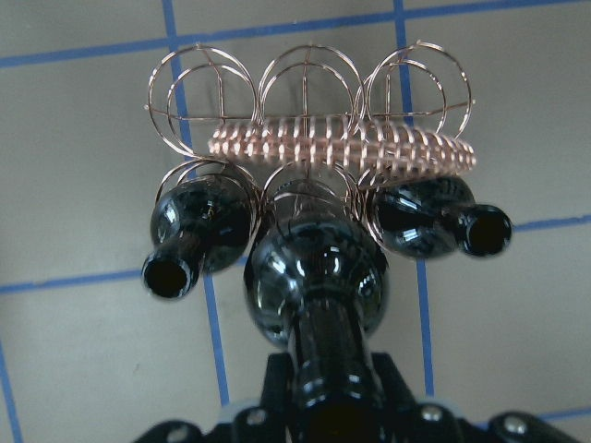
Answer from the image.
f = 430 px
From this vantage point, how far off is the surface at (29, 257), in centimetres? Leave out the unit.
46.5
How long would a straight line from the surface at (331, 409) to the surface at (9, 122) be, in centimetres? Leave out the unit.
47.8
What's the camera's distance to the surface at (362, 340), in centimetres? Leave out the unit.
15.1
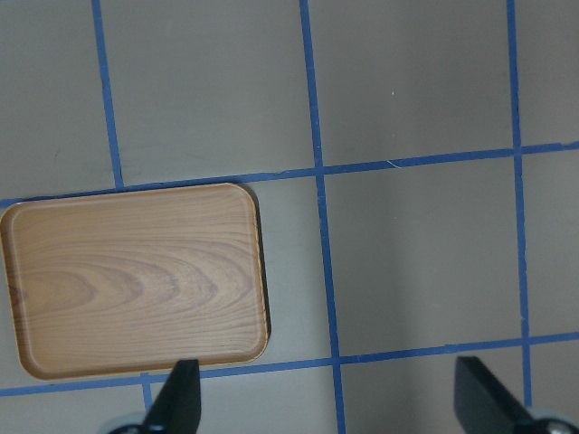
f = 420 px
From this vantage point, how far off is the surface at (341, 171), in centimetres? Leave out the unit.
51.1
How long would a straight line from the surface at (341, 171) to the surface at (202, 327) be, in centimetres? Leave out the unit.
26.1
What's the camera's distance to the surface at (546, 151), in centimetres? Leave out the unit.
51.1
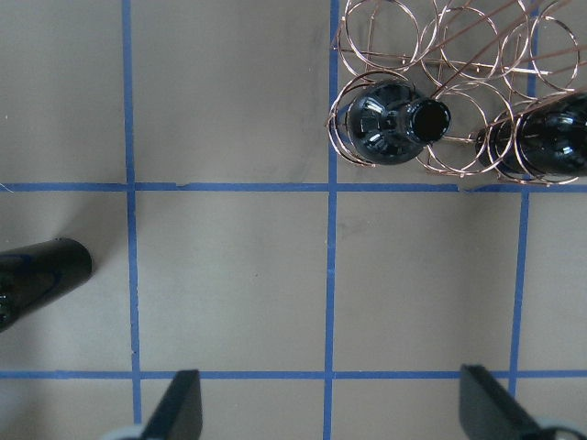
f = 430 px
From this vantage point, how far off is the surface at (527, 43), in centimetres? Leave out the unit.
43.4
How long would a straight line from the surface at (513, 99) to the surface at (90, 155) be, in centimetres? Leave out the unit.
51.1
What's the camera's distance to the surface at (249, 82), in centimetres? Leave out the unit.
50.4
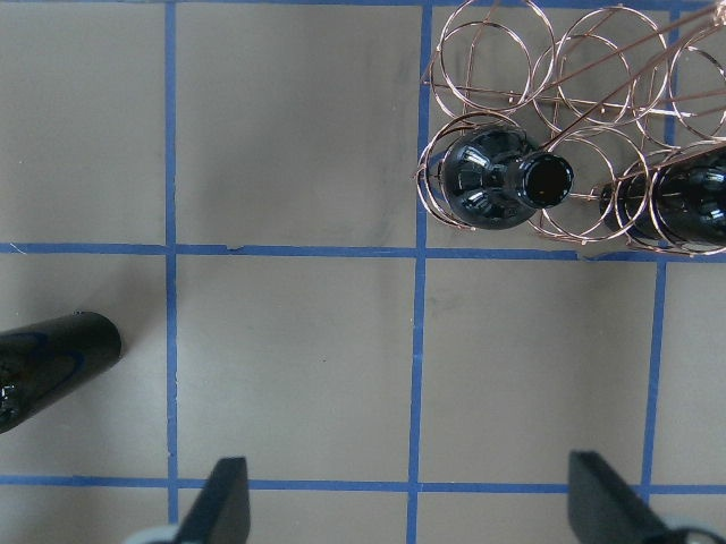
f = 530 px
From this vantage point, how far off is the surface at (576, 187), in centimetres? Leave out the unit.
50.9
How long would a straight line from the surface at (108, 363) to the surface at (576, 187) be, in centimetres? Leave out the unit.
47.9
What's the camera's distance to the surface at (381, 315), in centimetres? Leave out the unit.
52.2
